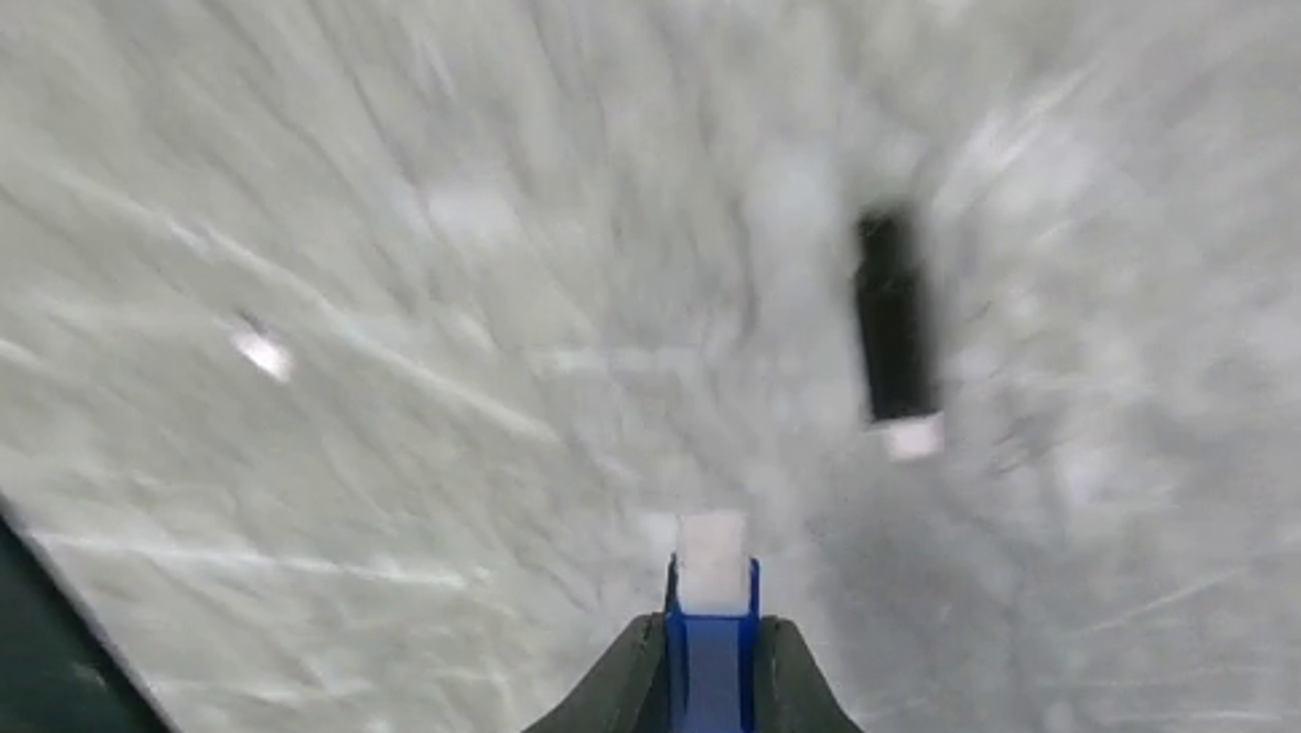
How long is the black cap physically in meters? ~0.035 m
